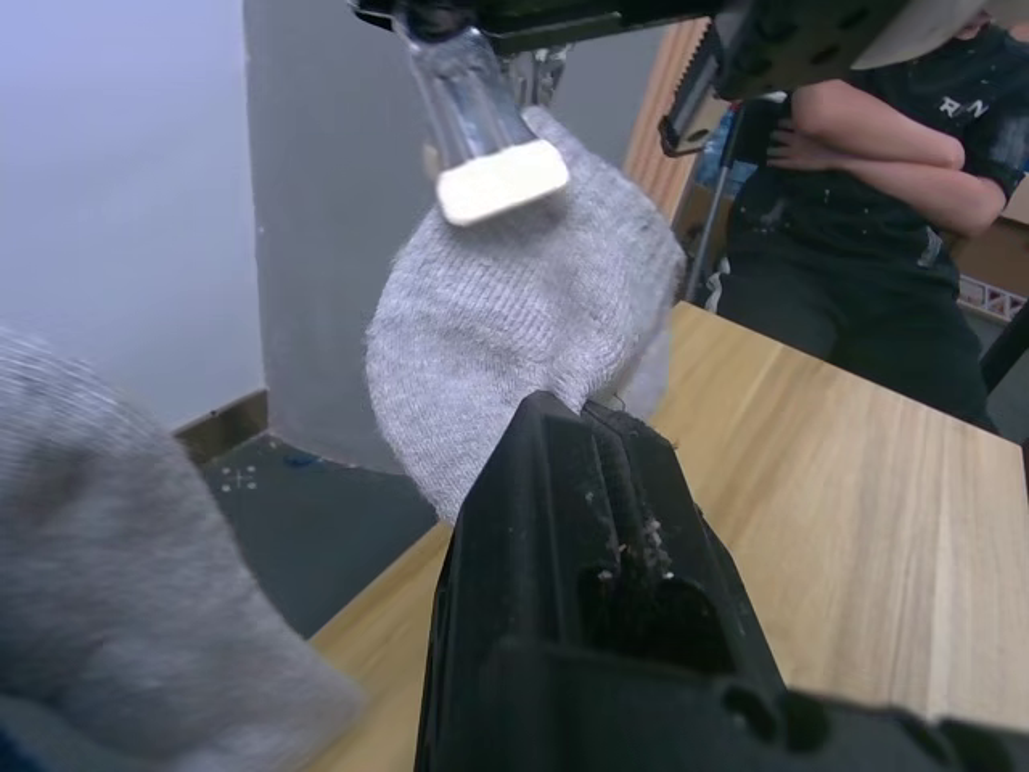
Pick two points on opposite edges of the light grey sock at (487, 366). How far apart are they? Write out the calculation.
Actual span ~ 6.2 cm
Edge pixels: (399, 459), (648, 201)
Span in the image = sqrt((648 - 399)**2 + (459 - 201)**2) = 359 px
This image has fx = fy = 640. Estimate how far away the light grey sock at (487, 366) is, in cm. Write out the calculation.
Distance = focal length * actual span / span in the image = 640 * 6.2 / 359 = 11.1 cm
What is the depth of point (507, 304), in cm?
10.1
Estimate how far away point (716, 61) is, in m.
0.13
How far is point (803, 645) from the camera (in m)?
0.29
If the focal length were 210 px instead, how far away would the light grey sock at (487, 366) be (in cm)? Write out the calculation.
Distance = focal length * actual span / span in the image = 210 * 6.2 / 359 = 3.6 cm
